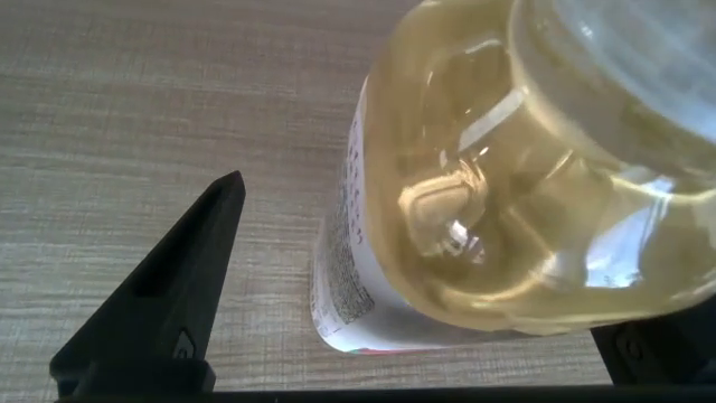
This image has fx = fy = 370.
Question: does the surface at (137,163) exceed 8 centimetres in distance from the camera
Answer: Yes

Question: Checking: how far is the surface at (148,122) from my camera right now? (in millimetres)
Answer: Approx. 191 millimetres

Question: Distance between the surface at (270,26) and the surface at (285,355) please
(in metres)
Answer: Approx. 0.204 metres

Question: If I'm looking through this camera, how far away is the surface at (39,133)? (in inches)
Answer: Approx. 6.9 inches

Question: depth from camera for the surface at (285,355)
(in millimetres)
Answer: Approx. 158 millimetres

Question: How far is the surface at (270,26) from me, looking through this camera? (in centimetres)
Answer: Approx. 24.1 centimetres

